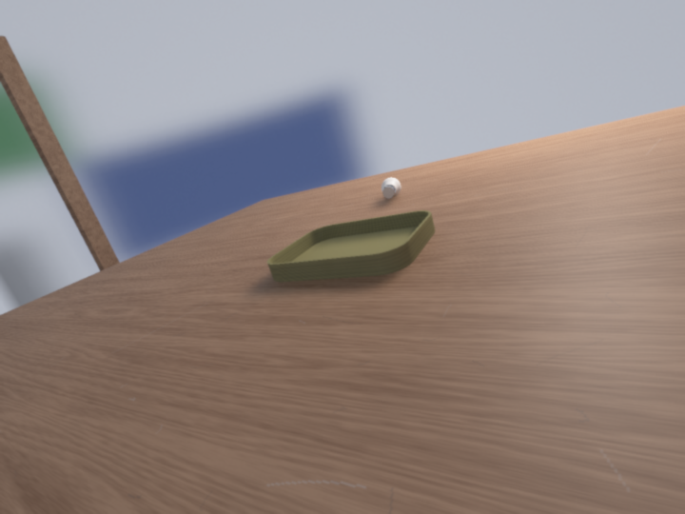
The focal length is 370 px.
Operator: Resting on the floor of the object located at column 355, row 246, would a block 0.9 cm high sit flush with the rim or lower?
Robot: Yes
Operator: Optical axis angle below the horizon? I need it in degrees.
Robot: 17
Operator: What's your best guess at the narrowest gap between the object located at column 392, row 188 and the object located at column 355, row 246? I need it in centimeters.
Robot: 12.9
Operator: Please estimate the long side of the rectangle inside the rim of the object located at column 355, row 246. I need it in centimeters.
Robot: 13.0
